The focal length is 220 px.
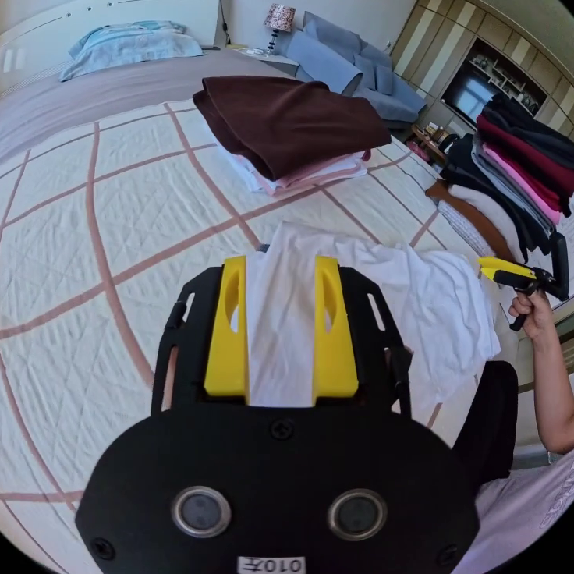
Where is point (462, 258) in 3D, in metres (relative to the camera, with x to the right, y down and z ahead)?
(0.422, -0.055, 0.425)

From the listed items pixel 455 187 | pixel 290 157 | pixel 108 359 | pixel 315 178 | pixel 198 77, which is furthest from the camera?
pixel 198 77

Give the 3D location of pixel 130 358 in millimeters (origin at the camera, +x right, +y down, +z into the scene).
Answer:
(-146, 72, 170)

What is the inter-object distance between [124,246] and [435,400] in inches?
17.76

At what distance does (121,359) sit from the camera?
16.6 centimetres

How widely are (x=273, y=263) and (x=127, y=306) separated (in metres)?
0.173

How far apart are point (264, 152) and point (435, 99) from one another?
146.90 inches

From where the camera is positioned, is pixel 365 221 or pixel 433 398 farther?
pixel 365 221

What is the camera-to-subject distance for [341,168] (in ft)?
1.187

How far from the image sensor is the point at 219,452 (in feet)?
0.146

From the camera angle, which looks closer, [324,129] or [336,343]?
[336,343]

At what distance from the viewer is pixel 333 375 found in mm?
69

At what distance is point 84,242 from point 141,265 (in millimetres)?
93

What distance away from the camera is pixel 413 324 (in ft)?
0.928

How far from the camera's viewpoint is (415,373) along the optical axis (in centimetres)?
25.2

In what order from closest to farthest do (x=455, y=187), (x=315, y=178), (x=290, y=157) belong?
(x=290, y=157)
(x=315, y=178)
(x=455, y=187)

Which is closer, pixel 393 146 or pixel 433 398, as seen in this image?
pixel 433 398

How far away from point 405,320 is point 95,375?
0.371 m

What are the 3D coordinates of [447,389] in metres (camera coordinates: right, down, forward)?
(0.238, 0.158, 0.260)

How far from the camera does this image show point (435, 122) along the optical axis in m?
2.132

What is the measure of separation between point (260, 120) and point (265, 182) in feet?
0.294

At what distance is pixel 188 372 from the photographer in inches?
2.62

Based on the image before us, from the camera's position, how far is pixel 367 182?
428 mm
